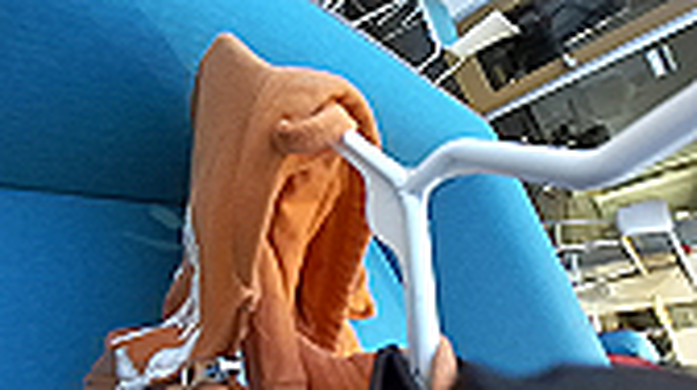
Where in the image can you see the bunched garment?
(259, 209)

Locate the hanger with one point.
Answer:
(408, 209)

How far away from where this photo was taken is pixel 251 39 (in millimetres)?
362

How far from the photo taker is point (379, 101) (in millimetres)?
518

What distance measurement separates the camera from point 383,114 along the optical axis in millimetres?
536
